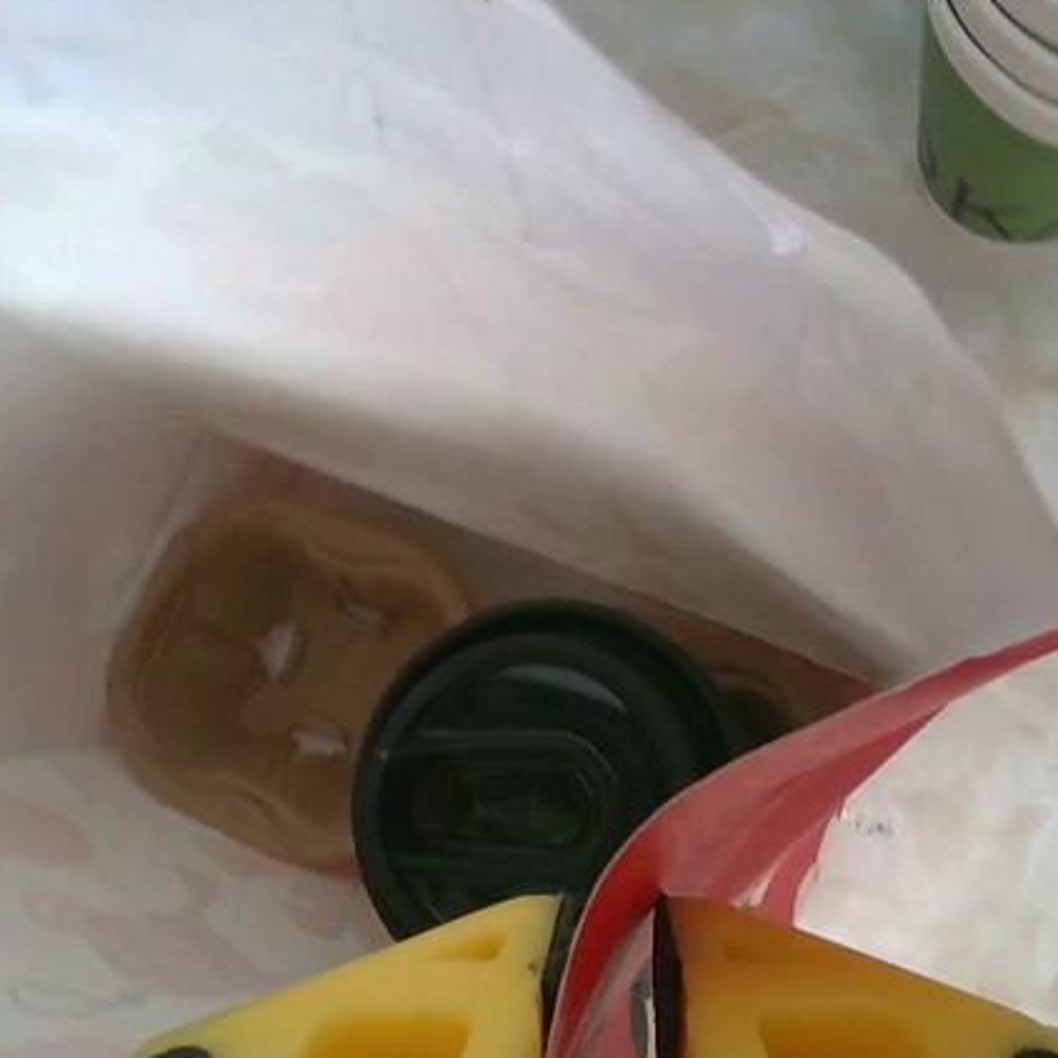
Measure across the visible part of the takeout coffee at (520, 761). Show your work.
True size ≈ 7.6 cm
Edge pixels: (378, 911), (647, 629)
Apparent size = √((647 - 378)² + (911 - 629)²) = 390 px
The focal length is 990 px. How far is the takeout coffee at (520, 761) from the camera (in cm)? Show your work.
Distance = focal length × true size / apparent size = 990 × 7.6 / 390 = 19.3 cm
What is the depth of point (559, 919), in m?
0.09
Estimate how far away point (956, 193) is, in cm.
28.7
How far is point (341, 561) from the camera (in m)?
0.28
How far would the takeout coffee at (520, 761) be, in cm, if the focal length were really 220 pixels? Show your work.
Distance = focal length × true size / apparent size = 220 × 7.6 / 390 = 4.3 cm
